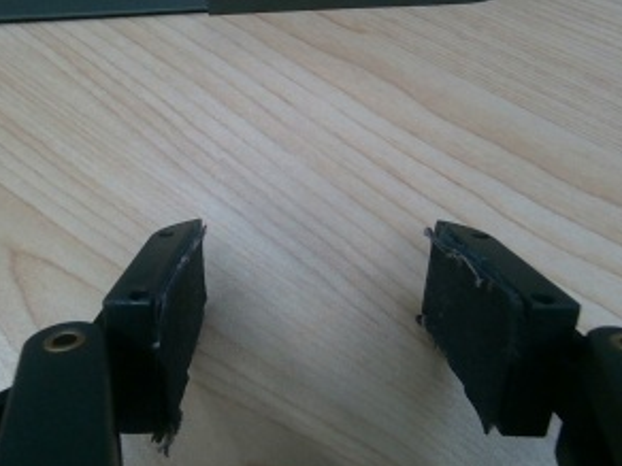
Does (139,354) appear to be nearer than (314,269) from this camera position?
Yes

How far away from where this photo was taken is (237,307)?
0.108 metres

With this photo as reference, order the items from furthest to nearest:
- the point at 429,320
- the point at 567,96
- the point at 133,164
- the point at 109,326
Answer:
the point at 567,96
the point at 133,164
the point at 429,320
the point at 109,326

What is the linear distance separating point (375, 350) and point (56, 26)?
153mm

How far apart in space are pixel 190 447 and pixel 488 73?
14.1 cm

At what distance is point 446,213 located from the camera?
12.6 centimetres

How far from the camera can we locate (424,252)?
11.9 cm

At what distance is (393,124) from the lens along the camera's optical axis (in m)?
0.141

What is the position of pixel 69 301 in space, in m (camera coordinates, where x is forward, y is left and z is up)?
(0.105, 0.057, -0.016)

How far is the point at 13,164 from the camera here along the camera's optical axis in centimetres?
12.4

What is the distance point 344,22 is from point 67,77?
96mm

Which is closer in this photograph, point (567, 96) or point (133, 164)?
point (133, 164)

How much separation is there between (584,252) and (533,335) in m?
0.072

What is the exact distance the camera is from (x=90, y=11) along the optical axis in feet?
0.518

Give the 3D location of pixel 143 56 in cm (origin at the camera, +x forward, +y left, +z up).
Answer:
(15.0, 5.6, 5.9)

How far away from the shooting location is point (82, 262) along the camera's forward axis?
0.362ft

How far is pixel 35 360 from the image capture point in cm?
6.0

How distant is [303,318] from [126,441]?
1.78 inches

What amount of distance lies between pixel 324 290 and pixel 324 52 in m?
0.087

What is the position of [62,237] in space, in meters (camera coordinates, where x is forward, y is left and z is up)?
(0.114, 0.064, -0.001)

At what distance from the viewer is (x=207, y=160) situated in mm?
129

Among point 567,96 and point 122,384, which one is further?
point 567,96

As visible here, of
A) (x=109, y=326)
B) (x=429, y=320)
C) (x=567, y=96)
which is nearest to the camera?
(x=109, y=326)
